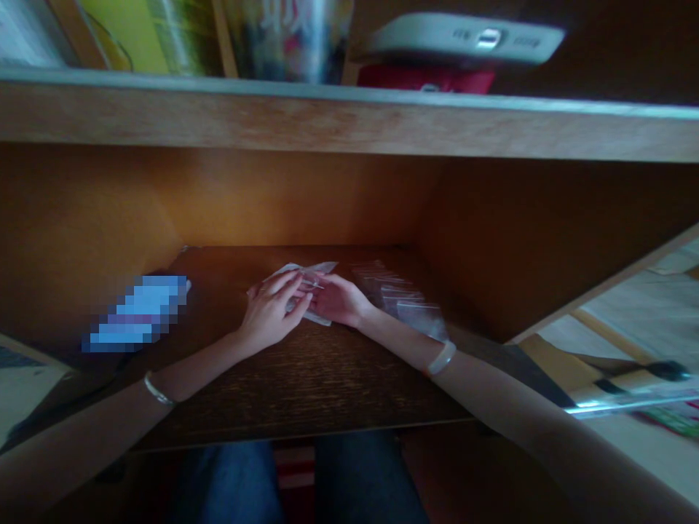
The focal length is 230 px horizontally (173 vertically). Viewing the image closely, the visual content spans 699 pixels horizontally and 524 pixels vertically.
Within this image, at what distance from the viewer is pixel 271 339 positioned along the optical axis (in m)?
0.283

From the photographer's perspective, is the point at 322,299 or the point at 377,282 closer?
the point at 322,299

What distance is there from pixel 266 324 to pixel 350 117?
28.1 centimetres

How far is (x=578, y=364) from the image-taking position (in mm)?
467

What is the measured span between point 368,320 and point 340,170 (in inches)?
15.60

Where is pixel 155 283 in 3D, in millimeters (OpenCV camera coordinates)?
(-313, 46, 338)

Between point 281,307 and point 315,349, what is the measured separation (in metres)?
0.099

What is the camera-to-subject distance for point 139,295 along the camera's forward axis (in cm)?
30.9

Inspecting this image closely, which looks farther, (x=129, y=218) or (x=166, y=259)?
(x=166, y=259)

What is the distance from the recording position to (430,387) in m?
0.298

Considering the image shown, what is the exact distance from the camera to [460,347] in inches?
14.52

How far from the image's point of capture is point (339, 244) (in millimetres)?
603

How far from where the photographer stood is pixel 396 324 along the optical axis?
0.324 metres

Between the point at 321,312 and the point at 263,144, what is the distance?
31.9 cm

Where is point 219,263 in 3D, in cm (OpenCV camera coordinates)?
(-28.6, 0.4, 48.0)

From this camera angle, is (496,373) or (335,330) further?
(335,330)

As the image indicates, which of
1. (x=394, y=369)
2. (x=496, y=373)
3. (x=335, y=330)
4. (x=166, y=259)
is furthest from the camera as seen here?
(x=166, y=259)

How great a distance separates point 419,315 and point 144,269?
1.570ft

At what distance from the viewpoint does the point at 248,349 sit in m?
0.269

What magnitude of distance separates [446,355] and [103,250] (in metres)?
0.469

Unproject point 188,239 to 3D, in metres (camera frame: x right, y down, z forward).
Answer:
(-0.377, -0.071, 0.501)

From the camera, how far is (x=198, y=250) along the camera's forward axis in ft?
1.670

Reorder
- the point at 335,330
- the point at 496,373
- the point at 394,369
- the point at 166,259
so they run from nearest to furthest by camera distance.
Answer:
the point at 496,373, the point at 394,369, the point at 335,330, the point at 166,259
